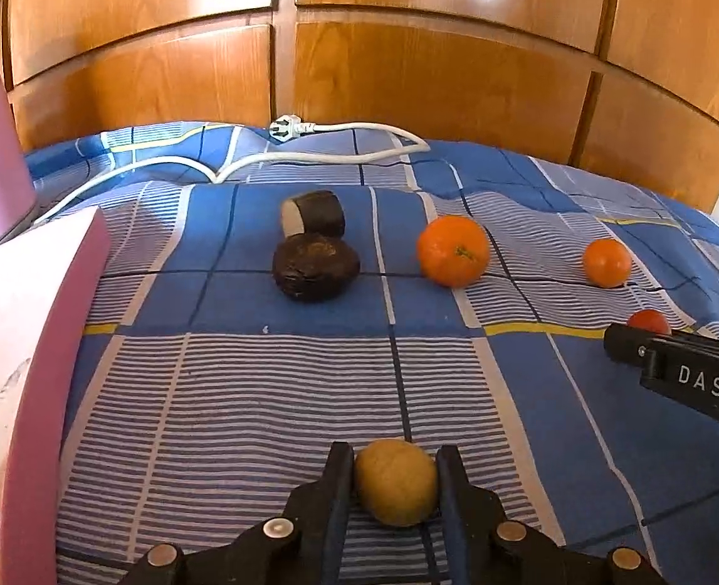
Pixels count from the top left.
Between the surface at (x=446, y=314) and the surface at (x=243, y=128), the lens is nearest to the surface at (x=446, y=314).
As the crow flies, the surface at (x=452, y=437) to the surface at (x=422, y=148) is 289 mm.
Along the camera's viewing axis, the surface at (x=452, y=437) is 126 mm out.
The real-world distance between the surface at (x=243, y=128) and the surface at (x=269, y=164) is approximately 108 mm.
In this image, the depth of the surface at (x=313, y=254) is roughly 187 mm.
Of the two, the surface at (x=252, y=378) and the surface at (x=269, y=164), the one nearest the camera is the surface at (x=252, y=378).
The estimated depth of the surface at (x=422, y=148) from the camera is 344 mm.
